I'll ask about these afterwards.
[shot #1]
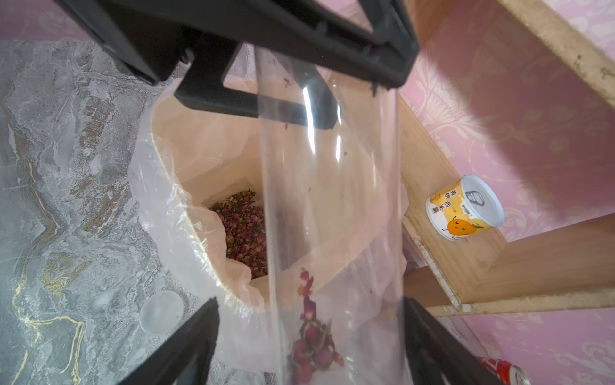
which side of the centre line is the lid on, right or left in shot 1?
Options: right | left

right

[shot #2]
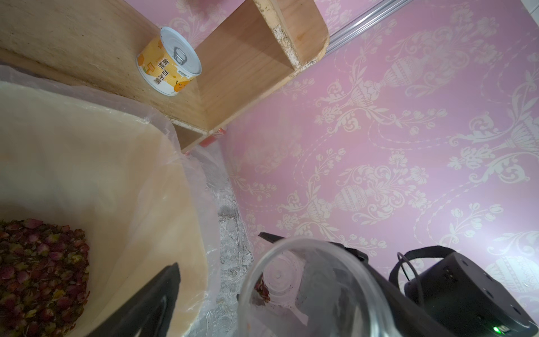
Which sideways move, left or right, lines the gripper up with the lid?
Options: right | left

left

